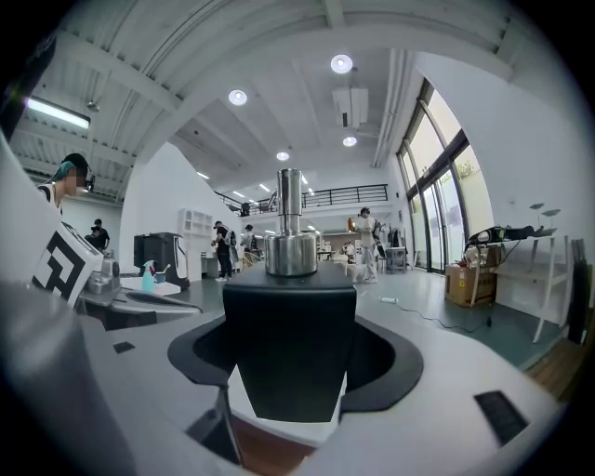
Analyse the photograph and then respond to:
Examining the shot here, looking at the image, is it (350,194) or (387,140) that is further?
(350,194)

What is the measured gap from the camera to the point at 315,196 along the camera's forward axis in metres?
6.38

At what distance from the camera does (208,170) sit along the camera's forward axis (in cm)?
679.6

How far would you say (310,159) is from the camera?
611.3cm

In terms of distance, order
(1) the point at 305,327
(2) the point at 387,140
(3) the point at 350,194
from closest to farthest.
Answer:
(1) the point at 305,327, (2) the point at 387,140, (3) the point at 350,194

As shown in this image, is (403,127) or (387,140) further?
(387,140)

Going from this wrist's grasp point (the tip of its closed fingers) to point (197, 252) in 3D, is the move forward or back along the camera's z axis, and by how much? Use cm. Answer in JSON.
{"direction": "forward", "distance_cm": 315.6}

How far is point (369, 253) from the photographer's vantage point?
2.92m

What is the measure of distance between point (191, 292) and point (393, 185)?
7056mm

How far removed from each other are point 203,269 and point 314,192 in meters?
5.40

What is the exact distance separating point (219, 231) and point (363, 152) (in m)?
6.50

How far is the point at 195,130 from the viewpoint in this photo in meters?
4.18

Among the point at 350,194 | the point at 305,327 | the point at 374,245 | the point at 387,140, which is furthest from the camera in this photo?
the point at 350,194

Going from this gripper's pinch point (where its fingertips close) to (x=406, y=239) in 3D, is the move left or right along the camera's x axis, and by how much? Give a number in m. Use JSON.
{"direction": "right", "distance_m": 3.833}

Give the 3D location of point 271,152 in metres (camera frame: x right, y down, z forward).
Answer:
(-1.176, -4.149, 6.075)

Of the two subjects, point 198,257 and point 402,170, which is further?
point 402,170

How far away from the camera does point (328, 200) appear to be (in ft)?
20.42

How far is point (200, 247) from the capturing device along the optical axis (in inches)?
139.81

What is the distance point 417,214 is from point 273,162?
656.9 centimetres

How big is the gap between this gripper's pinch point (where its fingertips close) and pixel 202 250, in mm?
4407

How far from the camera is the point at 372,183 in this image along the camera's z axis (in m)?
5.58

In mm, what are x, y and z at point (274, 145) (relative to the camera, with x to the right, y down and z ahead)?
(-942, -4254, 5643)

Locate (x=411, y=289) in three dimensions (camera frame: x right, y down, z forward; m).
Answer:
(2.048, 0.890, 1.993)

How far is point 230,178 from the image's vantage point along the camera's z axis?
7214mm

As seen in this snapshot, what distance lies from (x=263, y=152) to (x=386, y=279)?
705.6cm

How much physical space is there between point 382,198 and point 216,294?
6.74 metres

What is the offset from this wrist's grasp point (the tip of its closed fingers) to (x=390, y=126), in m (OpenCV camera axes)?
(3.171, -3.787, 3.273)
